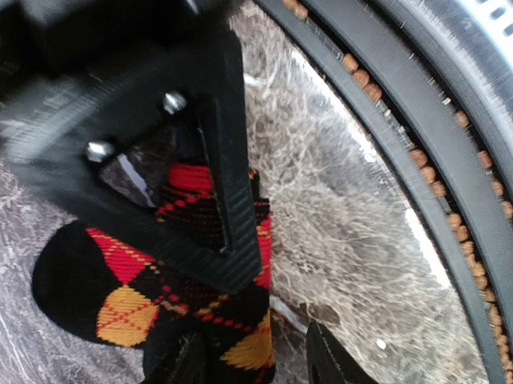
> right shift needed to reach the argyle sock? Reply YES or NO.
NO.
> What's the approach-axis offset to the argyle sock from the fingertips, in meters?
0.029
